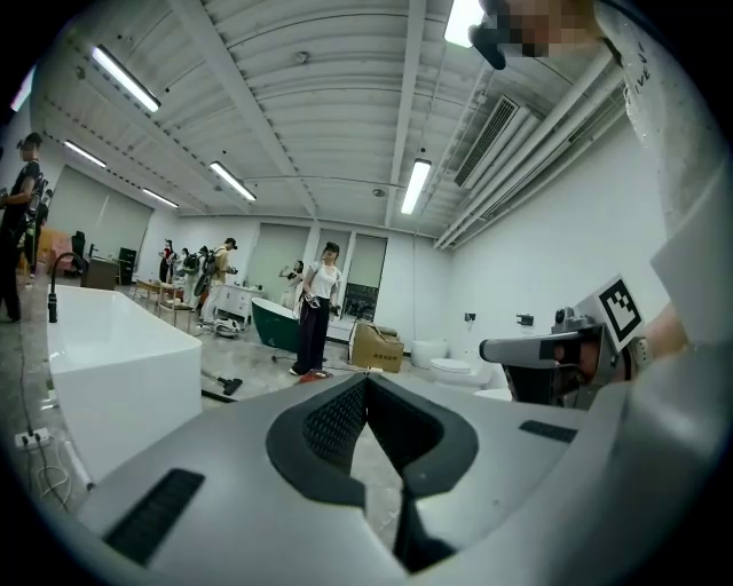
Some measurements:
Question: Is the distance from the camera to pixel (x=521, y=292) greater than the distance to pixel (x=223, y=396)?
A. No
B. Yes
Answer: B

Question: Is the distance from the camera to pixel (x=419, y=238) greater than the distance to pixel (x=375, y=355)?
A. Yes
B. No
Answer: A

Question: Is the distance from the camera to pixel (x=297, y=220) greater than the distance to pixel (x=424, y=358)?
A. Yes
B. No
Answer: A

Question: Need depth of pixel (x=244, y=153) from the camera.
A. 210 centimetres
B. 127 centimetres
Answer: A

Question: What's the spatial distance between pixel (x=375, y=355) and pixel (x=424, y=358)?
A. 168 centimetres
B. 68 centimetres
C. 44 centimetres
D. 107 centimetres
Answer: D

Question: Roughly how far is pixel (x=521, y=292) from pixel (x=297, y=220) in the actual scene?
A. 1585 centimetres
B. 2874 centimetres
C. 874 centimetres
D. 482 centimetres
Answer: D

